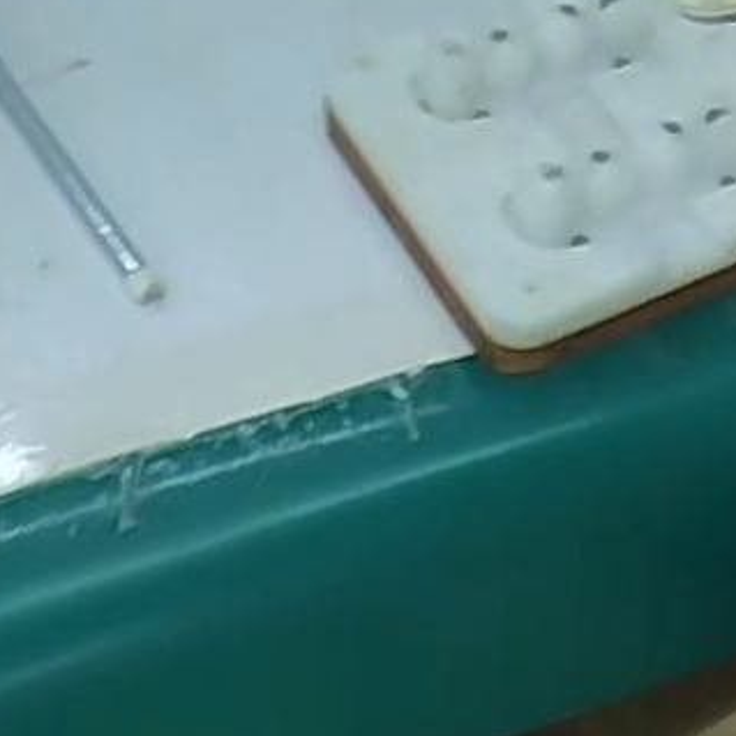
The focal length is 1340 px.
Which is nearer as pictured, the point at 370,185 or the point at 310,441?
the point at 310,441

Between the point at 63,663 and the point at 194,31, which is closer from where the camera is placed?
the point at 63,663

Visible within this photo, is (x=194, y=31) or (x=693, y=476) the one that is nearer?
(x=693, y=476)

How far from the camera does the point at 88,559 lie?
288mm

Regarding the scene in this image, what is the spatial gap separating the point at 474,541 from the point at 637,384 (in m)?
0.053

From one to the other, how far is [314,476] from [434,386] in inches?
1.36

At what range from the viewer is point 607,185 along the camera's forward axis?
0.307 metres

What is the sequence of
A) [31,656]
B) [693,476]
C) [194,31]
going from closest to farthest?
[31,656], [693,476], [194,31]

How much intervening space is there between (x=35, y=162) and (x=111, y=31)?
56 mm

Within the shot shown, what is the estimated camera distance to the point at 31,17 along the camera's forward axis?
14.98 inches

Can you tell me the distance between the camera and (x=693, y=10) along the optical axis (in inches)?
13.66

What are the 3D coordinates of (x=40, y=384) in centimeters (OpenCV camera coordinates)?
(-7.5, 0.4, 30.8)

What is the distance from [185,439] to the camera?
300 millimetres

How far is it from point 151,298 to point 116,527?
0.204ft

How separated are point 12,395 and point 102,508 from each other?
0.039 m

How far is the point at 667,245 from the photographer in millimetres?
305

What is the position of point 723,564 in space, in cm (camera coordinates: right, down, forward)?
(9.3, 5.1, 34.6)

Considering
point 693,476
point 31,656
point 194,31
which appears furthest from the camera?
point 194,31

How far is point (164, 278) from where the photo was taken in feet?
1.068

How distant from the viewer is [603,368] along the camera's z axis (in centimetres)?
31.0

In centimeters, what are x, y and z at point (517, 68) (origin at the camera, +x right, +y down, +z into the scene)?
(3.7, -7.3, 33.5)

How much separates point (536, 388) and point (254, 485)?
68 mm

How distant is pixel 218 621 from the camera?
0.304 metres
